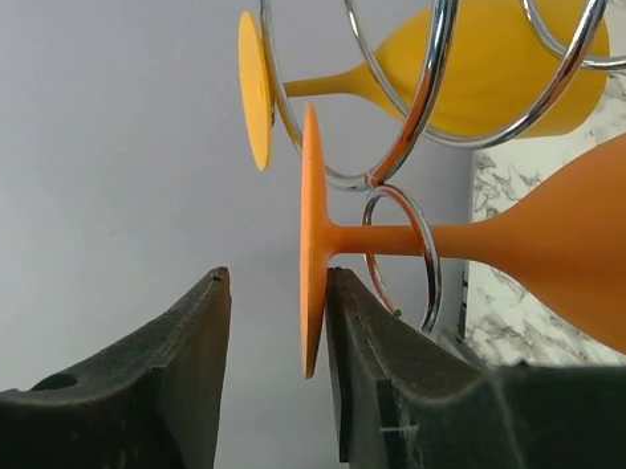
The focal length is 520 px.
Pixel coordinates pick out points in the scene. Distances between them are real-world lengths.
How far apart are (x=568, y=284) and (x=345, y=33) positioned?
0.452 meters

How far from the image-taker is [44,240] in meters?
0.547

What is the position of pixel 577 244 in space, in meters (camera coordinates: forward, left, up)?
(0.151, -0.076, -0.003)

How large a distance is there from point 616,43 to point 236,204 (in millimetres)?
386

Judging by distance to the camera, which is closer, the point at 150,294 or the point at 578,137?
the point at 578,137

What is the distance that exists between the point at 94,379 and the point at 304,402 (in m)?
0.659

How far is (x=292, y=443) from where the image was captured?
720 millimetres

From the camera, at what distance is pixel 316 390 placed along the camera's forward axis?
27.46 inches

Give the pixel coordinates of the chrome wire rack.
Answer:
(444,36)

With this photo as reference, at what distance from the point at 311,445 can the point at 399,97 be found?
604 millimetres

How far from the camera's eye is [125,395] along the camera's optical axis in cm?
6.5

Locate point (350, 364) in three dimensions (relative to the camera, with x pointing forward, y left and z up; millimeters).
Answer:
(97, -7, -24)

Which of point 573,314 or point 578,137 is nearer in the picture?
point 573,314

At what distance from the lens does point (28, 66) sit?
490 mm

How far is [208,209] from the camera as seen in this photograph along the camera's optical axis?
57.9 centimetres

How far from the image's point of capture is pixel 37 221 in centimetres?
53.9

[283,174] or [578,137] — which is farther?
[283,174]

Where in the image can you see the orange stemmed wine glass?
[589,247]

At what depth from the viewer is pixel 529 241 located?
158mm
